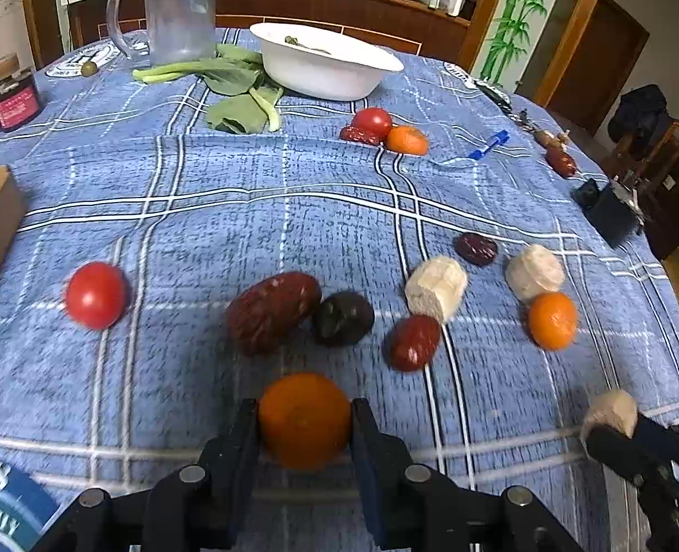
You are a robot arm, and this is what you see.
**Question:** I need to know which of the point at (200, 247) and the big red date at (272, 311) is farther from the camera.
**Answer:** the point at (200, 247)

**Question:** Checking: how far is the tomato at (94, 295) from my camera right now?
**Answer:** 11.8 cm

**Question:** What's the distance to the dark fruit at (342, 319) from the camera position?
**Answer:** 14.2 cm

